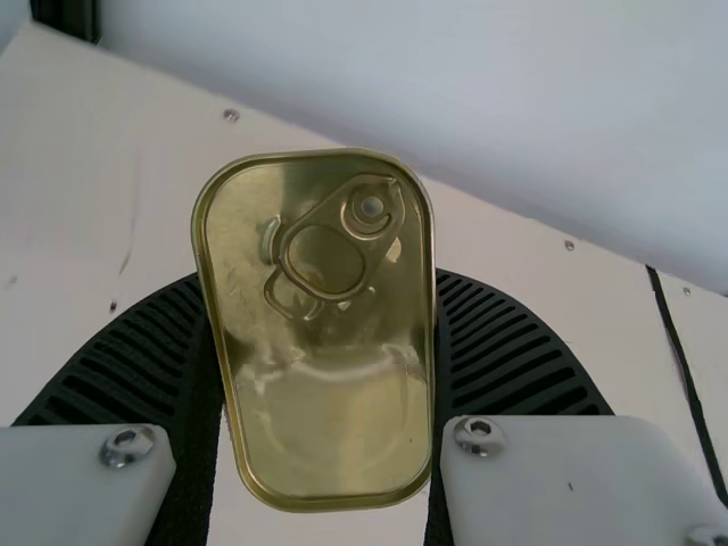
Q: What is the longest measurement of the can at <312, 241>? Reply in plain English.
A: I'd say 8.7 centimeters.
Q: Can I get the width of the can at <312, 241>? Reply in plain English.
A: 5.0 centimeters wide.
Q: What's the camera's distance to the black strip at <694, 400>? Reply in plain English.
A: Somewhere near 55.4 centimeters.
Q: If I'm looking through this camera, how far away is the can at <312, 241>? Reply in plain English.
A: About 9.8 centimeters.
